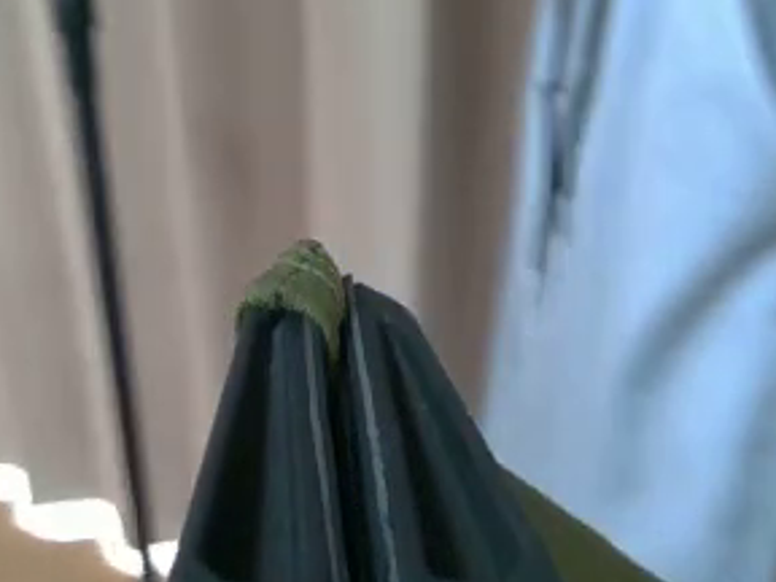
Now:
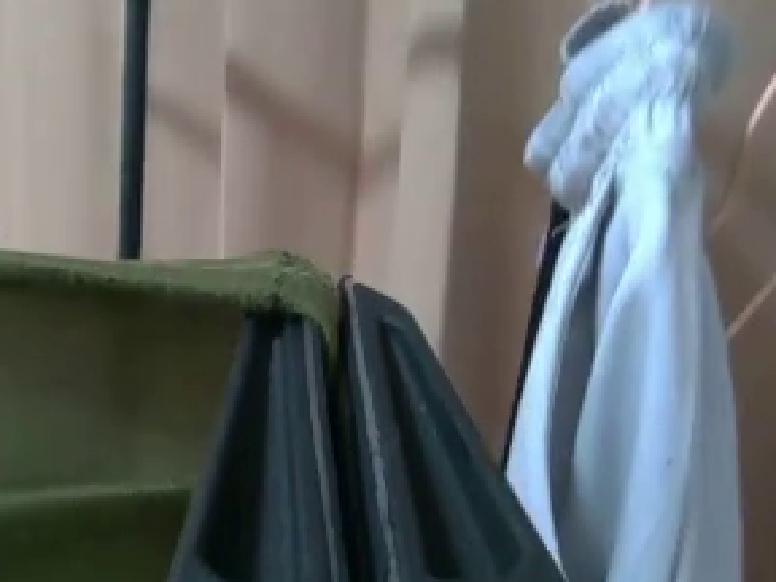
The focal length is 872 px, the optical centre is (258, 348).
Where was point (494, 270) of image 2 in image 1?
out of view
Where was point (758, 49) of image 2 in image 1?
out of view
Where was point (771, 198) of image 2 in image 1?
out of view
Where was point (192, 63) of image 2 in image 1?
out of view
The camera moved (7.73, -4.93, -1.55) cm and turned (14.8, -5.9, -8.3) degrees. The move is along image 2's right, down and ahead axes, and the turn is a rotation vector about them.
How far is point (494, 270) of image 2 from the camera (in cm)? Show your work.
In image 1: out of view, so can't triangulate
Depth ≈ 63.2 cm
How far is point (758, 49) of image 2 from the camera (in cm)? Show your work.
In image 1: out of view, so can't triangulate
Depth ≈ 52.9 cm
